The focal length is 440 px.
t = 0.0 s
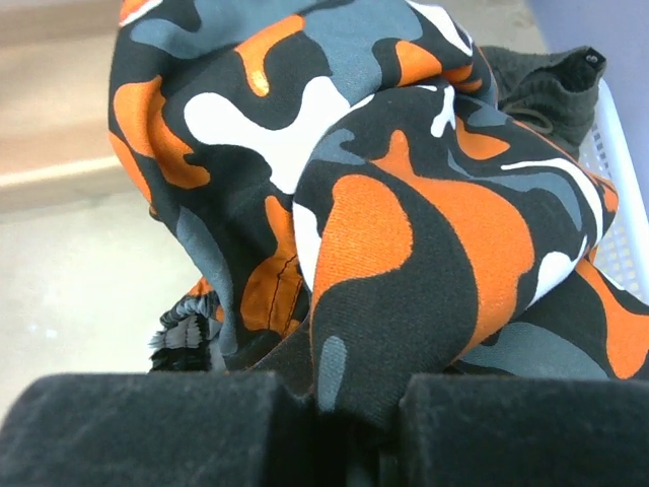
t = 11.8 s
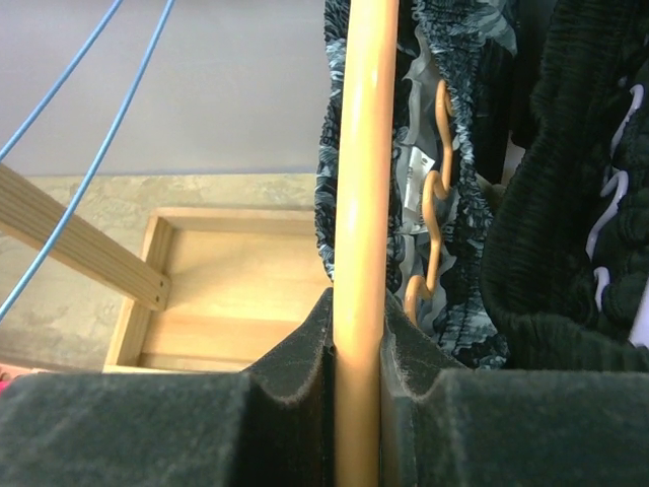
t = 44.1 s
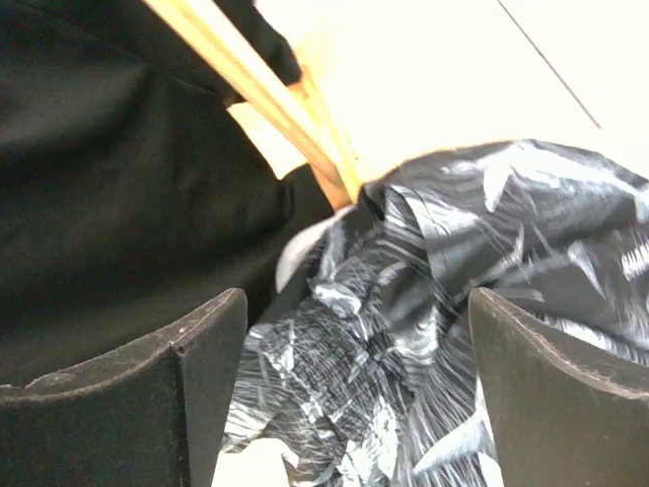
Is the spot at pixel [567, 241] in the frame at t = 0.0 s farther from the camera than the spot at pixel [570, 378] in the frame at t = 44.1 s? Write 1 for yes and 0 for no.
1
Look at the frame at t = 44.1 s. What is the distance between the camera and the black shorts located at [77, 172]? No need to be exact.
9 inches
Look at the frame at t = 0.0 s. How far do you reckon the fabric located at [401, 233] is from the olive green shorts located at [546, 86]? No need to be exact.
15 inches
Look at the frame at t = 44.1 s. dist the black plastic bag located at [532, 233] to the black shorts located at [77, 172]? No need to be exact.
9 inches
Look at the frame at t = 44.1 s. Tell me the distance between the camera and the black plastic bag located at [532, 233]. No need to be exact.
9 inches
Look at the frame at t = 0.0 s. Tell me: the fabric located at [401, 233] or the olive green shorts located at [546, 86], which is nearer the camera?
The fabric
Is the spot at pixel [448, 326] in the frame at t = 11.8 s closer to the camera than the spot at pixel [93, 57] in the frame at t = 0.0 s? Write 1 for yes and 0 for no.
1
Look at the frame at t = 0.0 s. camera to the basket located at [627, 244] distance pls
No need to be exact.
15 inches
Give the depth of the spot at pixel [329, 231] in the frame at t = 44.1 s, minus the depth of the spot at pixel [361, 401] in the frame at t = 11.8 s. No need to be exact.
9 inches
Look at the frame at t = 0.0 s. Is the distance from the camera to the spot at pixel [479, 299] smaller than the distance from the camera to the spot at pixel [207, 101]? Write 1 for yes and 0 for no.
1
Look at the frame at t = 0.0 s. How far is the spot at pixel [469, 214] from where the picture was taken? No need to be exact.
3 inches
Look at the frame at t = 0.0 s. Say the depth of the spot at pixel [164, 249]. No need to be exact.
19 inches
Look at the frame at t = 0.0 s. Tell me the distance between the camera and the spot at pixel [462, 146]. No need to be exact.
5 inches
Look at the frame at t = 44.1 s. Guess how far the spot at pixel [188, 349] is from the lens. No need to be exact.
4 inches
